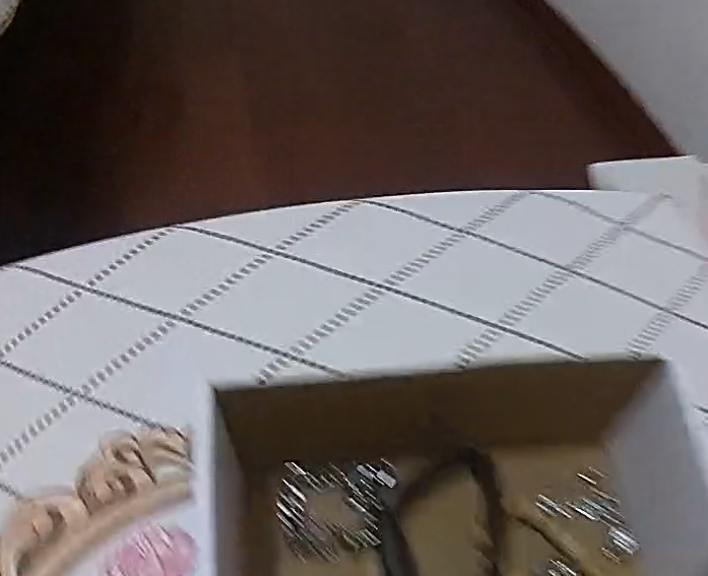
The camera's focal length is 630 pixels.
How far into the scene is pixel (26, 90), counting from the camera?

126.3 cm.

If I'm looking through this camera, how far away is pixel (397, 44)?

135.3 cm.

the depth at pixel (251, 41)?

135.1 cm.

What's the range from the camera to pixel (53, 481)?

25.2 cm.

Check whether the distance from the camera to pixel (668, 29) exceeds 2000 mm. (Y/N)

N.

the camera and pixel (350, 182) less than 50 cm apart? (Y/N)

N.

